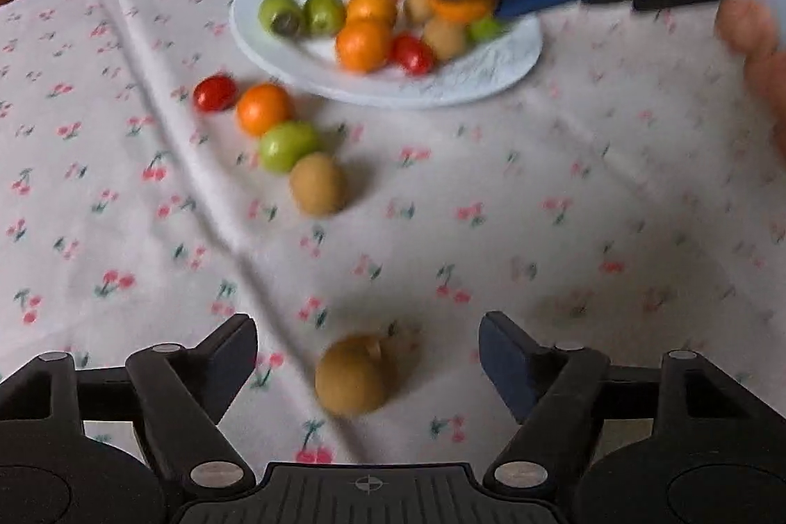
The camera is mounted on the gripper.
Give me the direct distance from the plate at pixel (495,80) to the red tomato at pixel (215,93). (in centimeters)
=> 15.5
In the real world, how wide is the brown fruit at pixel (317,183)? (in centimeters)
=> 2.4
how far is it the brown fruit at pixel (317,183) to the green fruit at pixel (288,146)
(in centimeters)
=> 2.6
Which object has the greater depth, the brown fruit at pixel (317,183) or the red tomato?
=> red tomato
